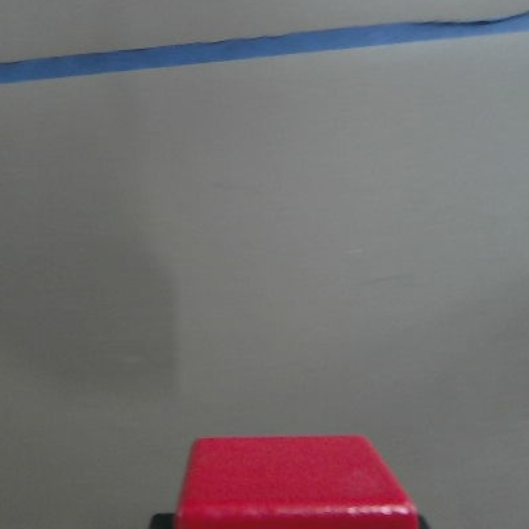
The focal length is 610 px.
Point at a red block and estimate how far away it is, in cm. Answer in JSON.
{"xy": [246, 482], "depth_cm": 13.9}
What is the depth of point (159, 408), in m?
0.279
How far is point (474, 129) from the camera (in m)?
0.292
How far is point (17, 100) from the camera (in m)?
0.282
